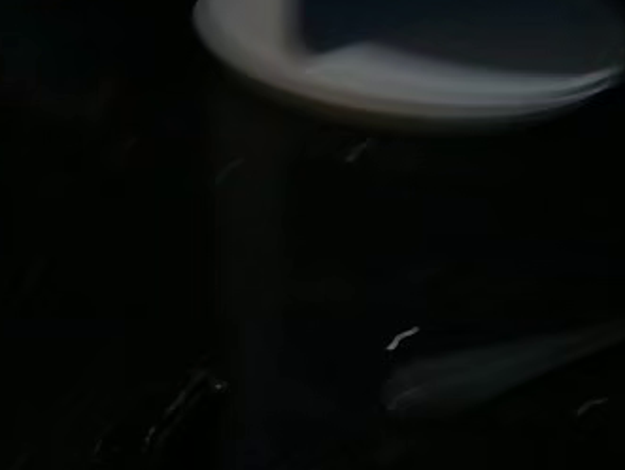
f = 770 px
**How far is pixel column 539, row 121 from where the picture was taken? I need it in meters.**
0.351 meters

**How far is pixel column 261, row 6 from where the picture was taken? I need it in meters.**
0.353 meters

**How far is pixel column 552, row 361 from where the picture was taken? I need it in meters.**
0.225 meters

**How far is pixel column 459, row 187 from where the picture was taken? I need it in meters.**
0.305 meters

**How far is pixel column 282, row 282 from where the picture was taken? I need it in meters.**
0.253 meters

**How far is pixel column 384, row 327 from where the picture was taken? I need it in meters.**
0.235 meters

